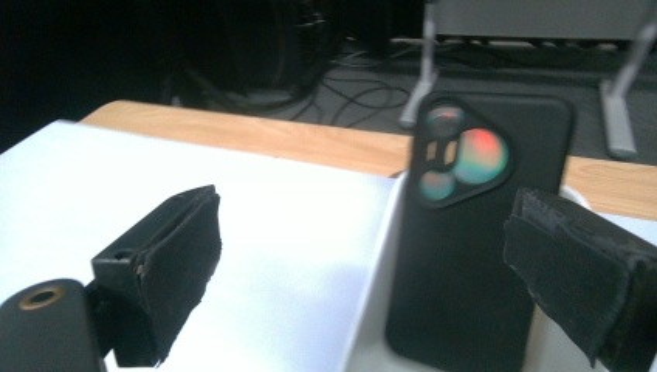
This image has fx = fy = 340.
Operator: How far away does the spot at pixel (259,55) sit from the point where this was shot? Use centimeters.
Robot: 151.7 cm
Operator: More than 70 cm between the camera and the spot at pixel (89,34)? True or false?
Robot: true
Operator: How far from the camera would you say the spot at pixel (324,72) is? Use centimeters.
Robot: 186.1 cm
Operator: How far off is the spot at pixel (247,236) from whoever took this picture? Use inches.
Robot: 12.2 in
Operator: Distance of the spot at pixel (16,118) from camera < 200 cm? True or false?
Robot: true
